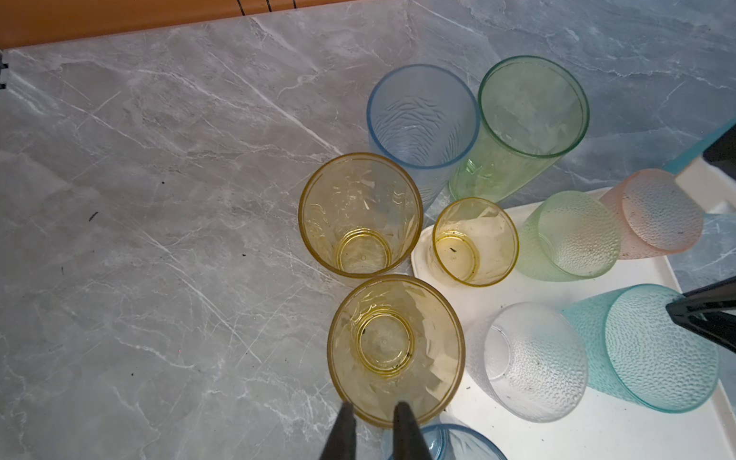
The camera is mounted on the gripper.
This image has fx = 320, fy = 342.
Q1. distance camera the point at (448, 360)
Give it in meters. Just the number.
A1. 0.203

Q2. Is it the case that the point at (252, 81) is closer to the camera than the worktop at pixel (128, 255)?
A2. no

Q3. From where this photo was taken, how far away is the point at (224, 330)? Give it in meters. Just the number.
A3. 0.328

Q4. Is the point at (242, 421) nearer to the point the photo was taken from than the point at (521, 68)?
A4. no

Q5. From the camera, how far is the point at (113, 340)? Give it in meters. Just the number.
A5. 0.326

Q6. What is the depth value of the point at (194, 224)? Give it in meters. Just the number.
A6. 0.359

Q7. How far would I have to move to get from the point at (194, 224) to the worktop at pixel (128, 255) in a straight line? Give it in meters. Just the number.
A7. 0.073

